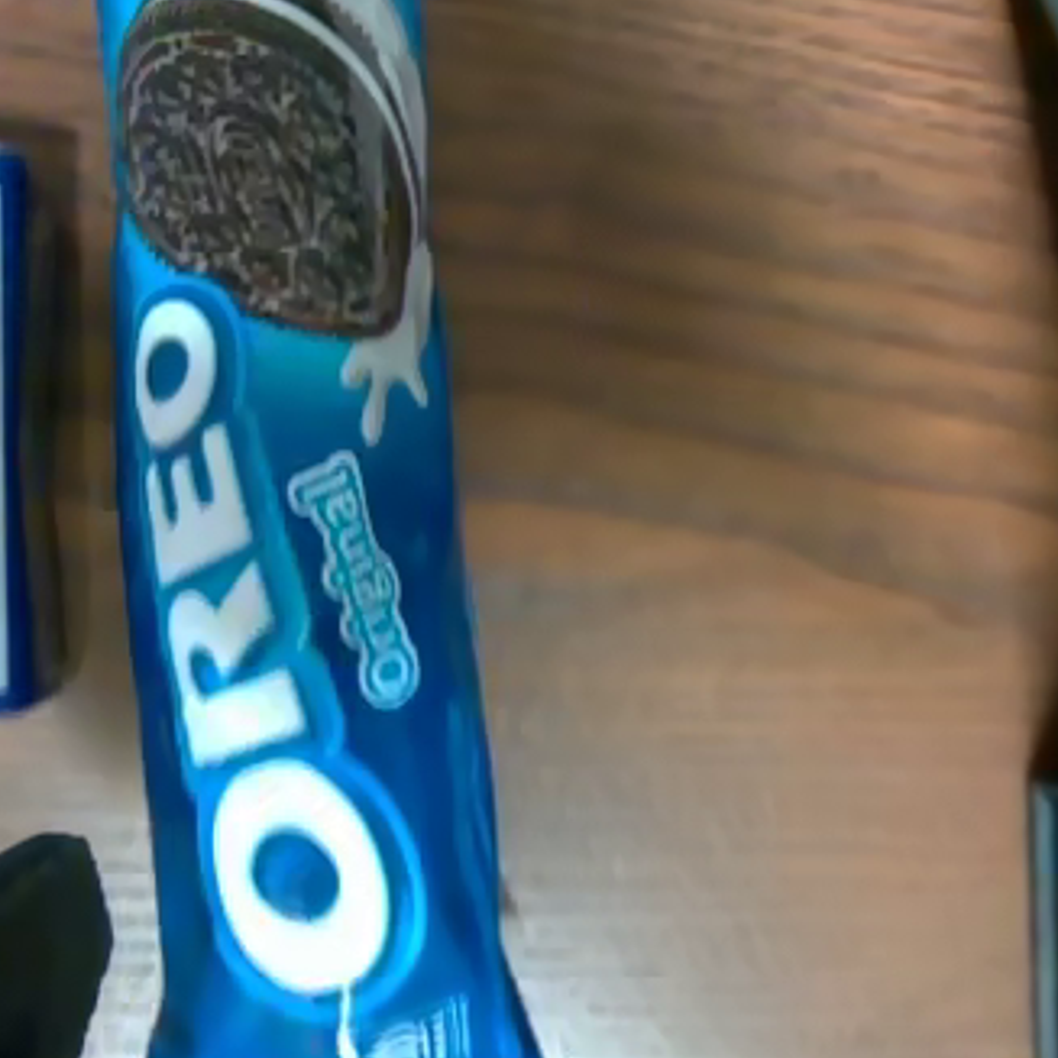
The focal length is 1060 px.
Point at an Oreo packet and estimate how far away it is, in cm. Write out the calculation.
Position in the image: (296, 558)
Opposite edges: (124, 532), (457, 517)
Size in the image = √((457 − 124)² + (532 − 517)²) = 333 px
Actual size ≈ 4.2 cm
Depth = focal length × actual size / size in the image = 1060 × 4.2 / 333 = 13.4 cm
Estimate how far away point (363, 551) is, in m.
0.13
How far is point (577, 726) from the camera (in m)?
0.17
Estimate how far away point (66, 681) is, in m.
0.16
